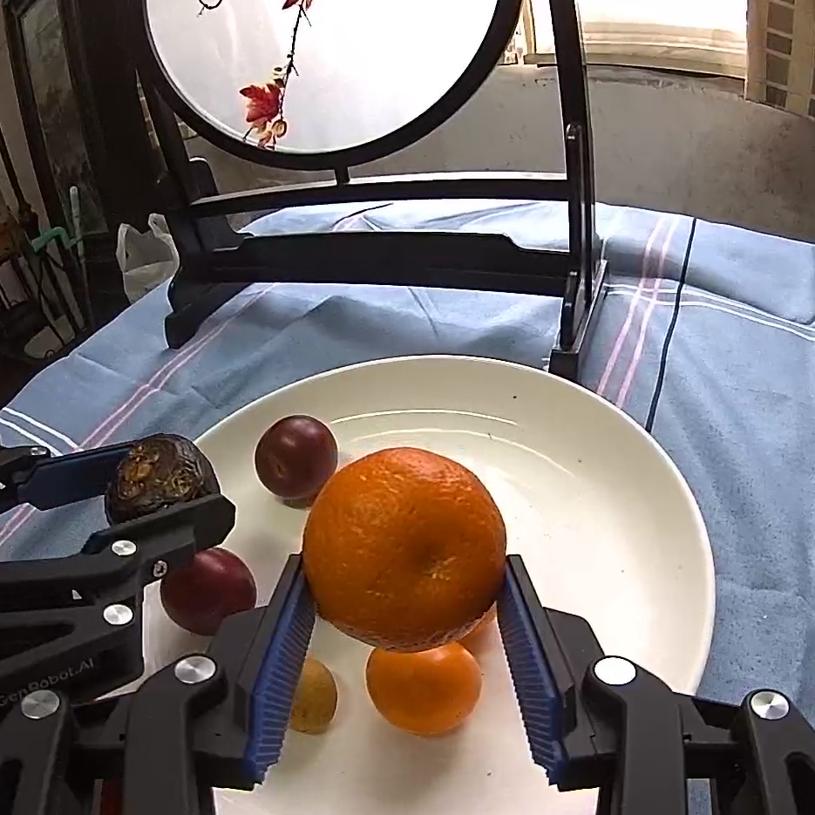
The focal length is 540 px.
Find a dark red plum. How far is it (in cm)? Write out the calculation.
Pixel: (297, 457)
Endpoints: (269, 491), (321, 422)
Apparent size = √((321 - 269)² + (491 - 422)²) = 86 px
Real size ≈ 4.2 cm
Depth = focal length × real size / apparent size = 540 × 4.2 / 86 = 26.4 cm
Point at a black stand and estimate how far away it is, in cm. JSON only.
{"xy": [378, 250], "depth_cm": 38.6}
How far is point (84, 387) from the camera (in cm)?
40.9
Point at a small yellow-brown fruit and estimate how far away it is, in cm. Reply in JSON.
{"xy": [313, 695], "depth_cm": 16.5}
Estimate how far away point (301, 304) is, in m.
0.44
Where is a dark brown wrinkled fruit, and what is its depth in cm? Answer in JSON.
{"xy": [160, 481], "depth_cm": 16.4}
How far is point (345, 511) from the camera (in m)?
0.11
